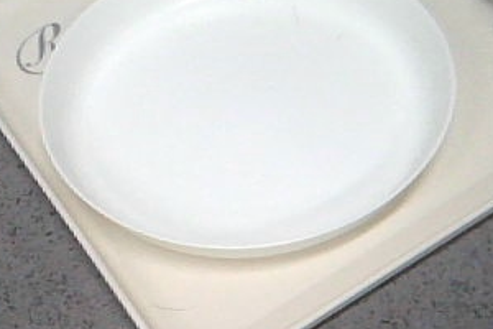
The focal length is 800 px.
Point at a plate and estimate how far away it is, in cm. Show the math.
Location: (245, 97)
Endpoints: (40, 101), (452, 101)
Span in pixels = 452 - 40 = 412 px
Physical span ≈ 18.2 cm
Distance = focal length · physical span / span in pixels = 800 · 18.2 / 412 = 35.3 cm
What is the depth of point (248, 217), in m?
0.340
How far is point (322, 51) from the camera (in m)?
0.386
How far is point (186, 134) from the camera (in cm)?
36.9
